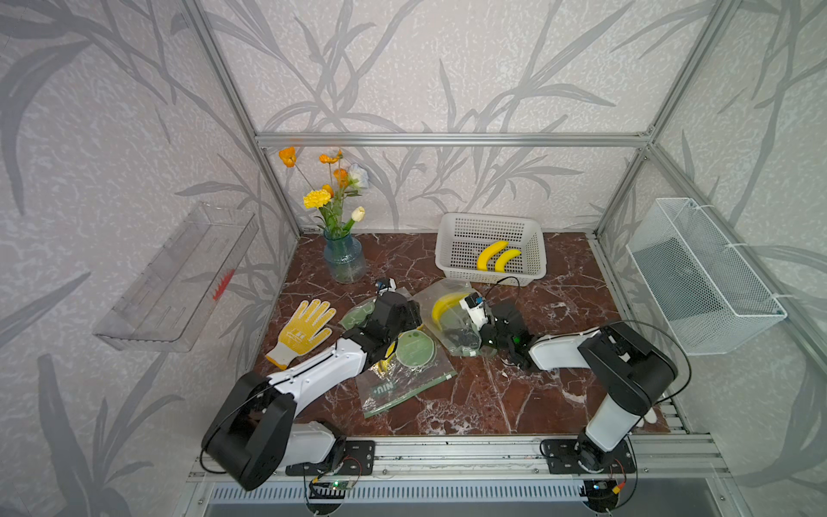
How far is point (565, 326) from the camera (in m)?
0.981
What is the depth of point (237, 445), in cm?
43.2
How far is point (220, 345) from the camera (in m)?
0.844
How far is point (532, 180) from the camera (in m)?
1.107
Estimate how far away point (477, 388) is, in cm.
86.1
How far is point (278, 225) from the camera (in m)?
1.148
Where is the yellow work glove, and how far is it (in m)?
(306, 330), 0.958 m
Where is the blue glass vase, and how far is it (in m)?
(344, 258), 1.000 m
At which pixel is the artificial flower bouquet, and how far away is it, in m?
(329, 200), 0.880 m
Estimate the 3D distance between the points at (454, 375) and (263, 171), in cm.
86.6
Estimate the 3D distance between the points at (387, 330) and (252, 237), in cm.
42.6
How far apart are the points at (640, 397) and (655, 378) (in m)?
0.049
